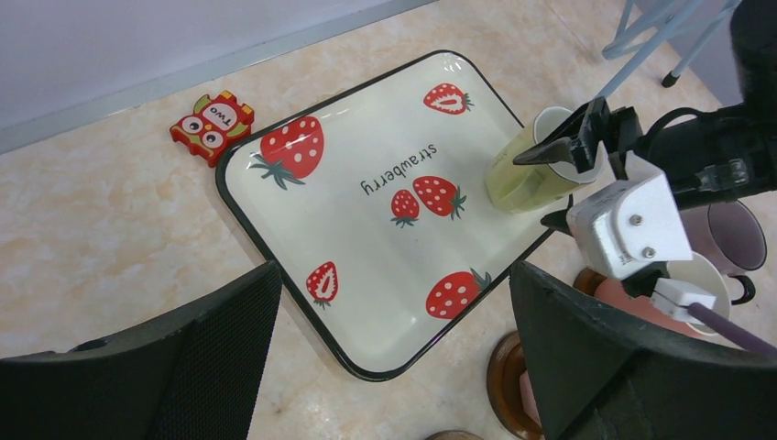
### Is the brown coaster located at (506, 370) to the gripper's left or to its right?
right

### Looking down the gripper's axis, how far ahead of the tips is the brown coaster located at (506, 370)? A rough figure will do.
6 centimetres

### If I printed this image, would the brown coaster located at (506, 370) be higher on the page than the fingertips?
no

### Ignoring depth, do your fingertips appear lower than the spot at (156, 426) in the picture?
no

